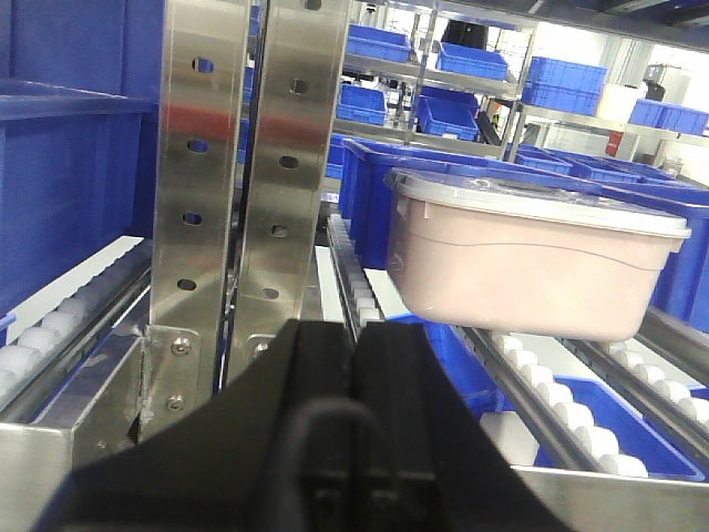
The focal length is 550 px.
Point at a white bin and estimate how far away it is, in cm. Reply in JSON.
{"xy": [531, 255], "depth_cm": 56.6}
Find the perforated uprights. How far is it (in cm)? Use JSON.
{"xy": [216, 169], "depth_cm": 34.7}
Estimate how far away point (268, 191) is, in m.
0.37
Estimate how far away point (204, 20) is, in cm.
32.2
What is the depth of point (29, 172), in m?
0.42
